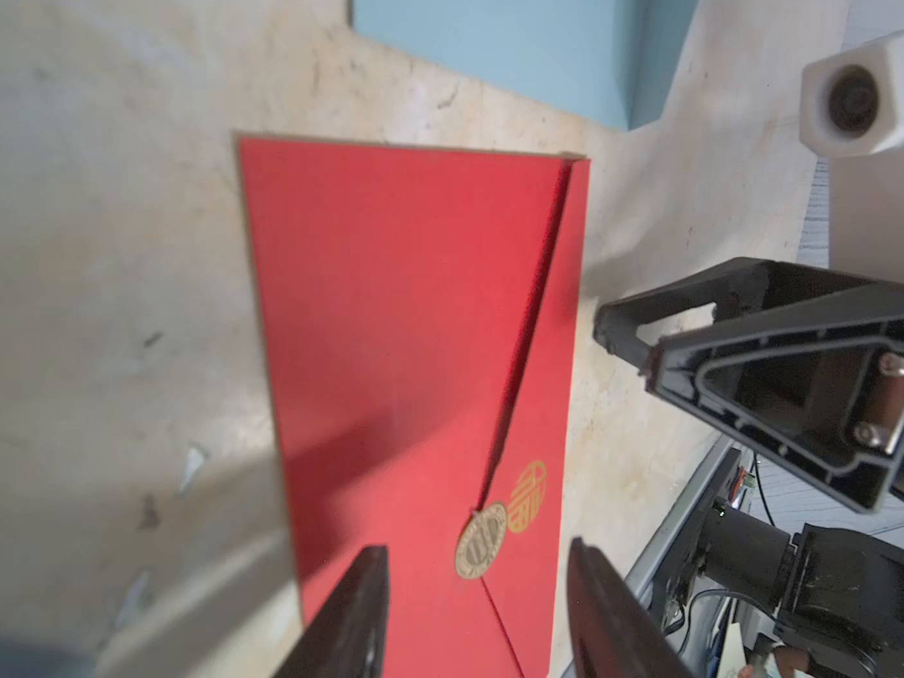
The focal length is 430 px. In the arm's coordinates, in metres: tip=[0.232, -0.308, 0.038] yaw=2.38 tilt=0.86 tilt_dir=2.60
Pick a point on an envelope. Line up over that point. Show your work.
Envelope: pixel (416, 251)
Spot straight below the gripper: (395, 504)
Error right in the picture ≈ 0.008 m
Error up in the picture ≈ 0.060 m
Picture right, in the arm's axes = (cos(yaw), sin(yaw)) = (cos(2.38), sin(2.38)) = (-0.724, 0.690)
Picture up, in the arm's axes = (-sin(yaw), cos(yaw)) = (-0.690, -0.724)
Move = error right × picture right + error up × picture up = 0.008 × (-0.724, 0.690) + 0.060 × (-0.690, -0.724) = (-0.047, -0.038) m
Target = tip + move = (0.232, -0.308) + (-0.047, -0.038) = (0.185, -0.346) m
Length of the move = √((-0.047)² + (-0.038)²) = 0.060 m
Lined up already (within 0.02 m)? 0.060 ≥ 0.02, so no
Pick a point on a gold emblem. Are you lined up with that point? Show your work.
Gold emblem: pixel (481, 539)
Spot straight below the gripper: (395, 504)
Error right in the picture ≈ 0.032 m
Error up in the picture ≈ -0.033 m
Picture right, in the arm's axes = (cos(yaw), sin(yaw)) = (cos(2.38), sin(2.38)) = (-0.724, 0.690)
Picture up, in the arm's axes = (-sin(yaw), cos(yaw)) = (-0.690, -0.724)
Move = error right × picture right + error up × picture up = 0.032 × (-0.724, 0.690) + (-0.033) × (-0.690, -0.724) = (0.000, 0.046) m
Target = tip + move = (0.232, -0.308) + (0.000, 0.046) = (0.232, -0.262) m
Length of the move = √(0.000² + 0.046²) = 0.046 m
Lined up (within 0.02 m)? 0.046 ≥ 0.02, so no
